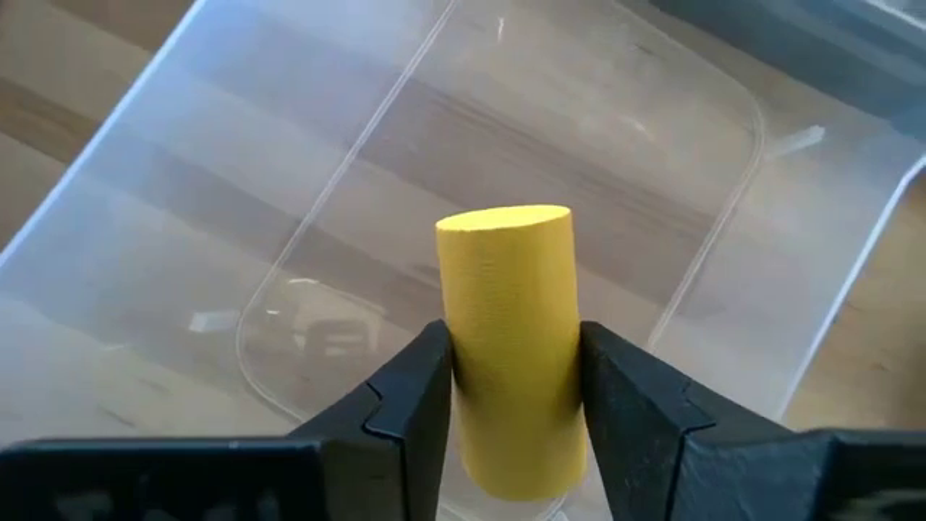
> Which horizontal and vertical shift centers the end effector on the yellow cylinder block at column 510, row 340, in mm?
Left by 3 mm, up by 9 mm.
